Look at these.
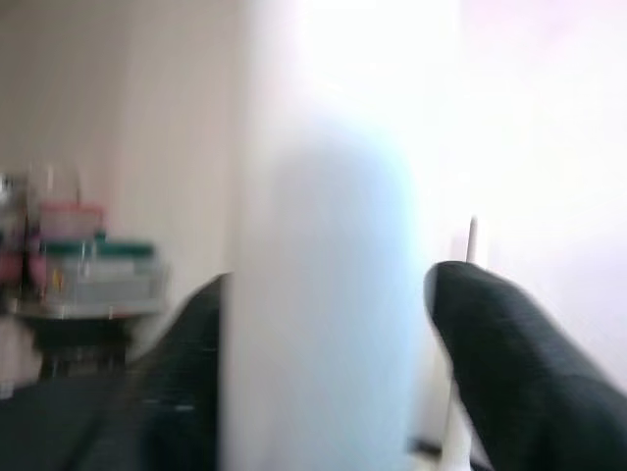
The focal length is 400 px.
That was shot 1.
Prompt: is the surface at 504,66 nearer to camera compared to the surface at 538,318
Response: no

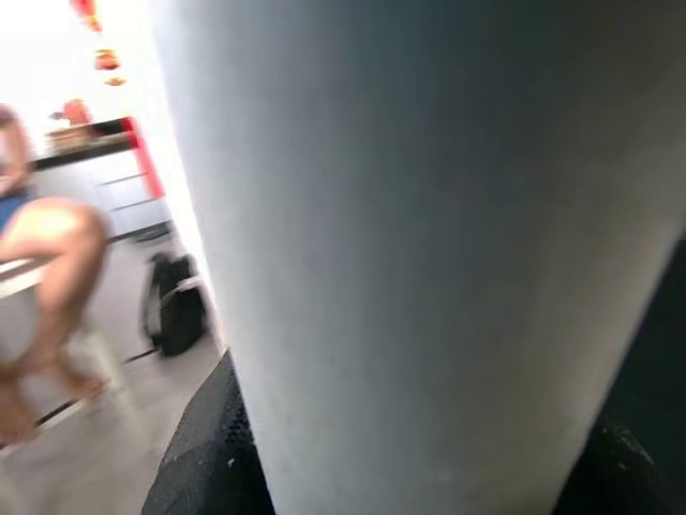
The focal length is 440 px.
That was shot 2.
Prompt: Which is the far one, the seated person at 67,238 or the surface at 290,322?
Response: the seated person at 67,238

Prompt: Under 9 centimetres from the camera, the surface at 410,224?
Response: yes

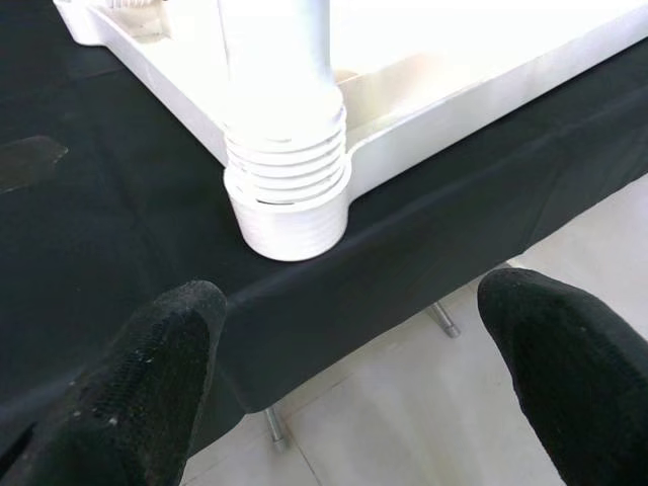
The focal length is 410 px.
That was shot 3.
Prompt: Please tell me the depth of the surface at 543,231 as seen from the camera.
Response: approx. 34.6 centimetres

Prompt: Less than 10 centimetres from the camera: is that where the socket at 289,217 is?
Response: no

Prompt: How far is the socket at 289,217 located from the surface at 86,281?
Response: approx. 11.5 centimetres

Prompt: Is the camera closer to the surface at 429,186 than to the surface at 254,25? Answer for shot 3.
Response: no

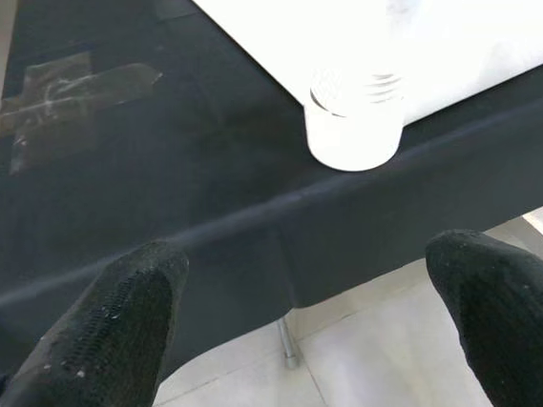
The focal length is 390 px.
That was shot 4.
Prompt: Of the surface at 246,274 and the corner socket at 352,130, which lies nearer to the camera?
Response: the corner socket at 352,130

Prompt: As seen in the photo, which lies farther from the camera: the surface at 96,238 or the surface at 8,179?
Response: the surface at 8,179

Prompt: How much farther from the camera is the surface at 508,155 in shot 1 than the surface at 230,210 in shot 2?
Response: 66.1 centimetres

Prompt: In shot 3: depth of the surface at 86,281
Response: approx. 21.5 centimetres

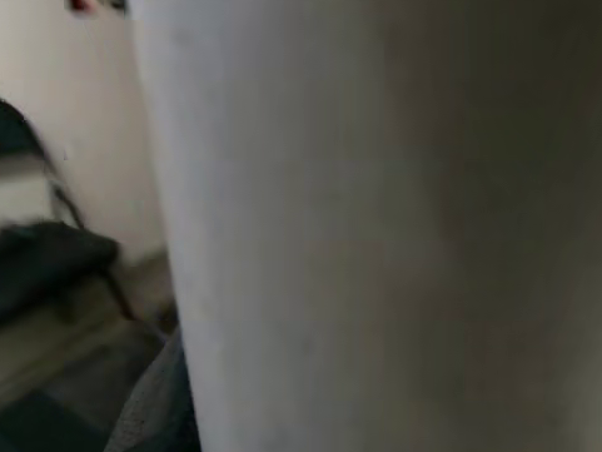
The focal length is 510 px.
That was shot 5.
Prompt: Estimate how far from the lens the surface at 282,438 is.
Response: approx. 6.5 centimetres

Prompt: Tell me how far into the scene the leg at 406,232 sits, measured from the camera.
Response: approx. 5.7 centimetres

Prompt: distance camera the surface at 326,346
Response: approx. 6.1 centimetres

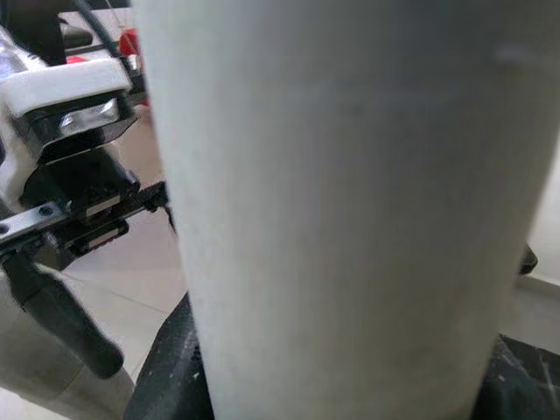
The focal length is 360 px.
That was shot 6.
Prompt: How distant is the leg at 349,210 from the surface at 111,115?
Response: approx. 12.1 centimetres

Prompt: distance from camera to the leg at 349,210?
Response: approx. 5.2 centimetres

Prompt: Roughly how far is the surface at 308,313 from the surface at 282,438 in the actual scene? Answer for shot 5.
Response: approx. 1.8 centimetres

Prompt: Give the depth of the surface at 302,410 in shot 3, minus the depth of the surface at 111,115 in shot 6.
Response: 75.8 centimetres

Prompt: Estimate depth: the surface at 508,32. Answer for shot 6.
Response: approx. 4.6 centimetres

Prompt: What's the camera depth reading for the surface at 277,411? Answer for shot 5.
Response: approx. 6.5 centimetres

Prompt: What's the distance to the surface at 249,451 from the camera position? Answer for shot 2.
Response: approx. 6.7 centimetres

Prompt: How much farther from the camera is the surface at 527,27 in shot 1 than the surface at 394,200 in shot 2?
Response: 67.8 centimetres

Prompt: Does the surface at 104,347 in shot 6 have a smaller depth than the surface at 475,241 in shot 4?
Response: no

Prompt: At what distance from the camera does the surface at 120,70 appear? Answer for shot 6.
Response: approx. 14.0 centimetres

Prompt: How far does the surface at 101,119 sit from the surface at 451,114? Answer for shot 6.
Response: approx. 13.0 centimetres

